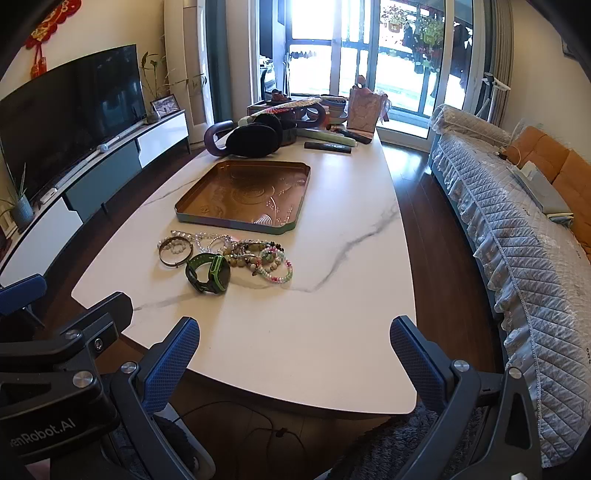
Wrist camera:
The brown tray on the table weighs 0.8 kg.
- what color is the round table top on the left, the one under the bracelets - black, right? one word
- White
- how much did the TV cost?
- Can't tell the TV's price from a photo.
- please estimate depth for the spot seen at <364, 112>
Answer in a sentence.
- Looking through the camera, the spot seen at <364, 112> is about 77.5 centimetres away.
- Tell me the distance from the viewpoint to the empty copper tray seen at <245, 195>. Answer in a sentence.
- The distance from the camera to the empty copper tray seen at <245, 195> is 46.6 centimetres.
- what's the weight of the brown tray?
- 0.8 kg
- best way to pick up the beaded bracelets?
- Gently, one at a time, without pulling
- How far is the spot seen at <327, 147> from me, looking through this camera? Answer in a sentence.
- From where the picture was taken, the spot seen at <327, 147> is about 65.1 centimetres away.
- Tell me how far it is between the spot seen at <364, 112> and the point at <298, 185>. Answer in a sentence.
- Between the spot seen at <364, 112> and the point at <298, 185>, the distance is 57.9 centimetres.
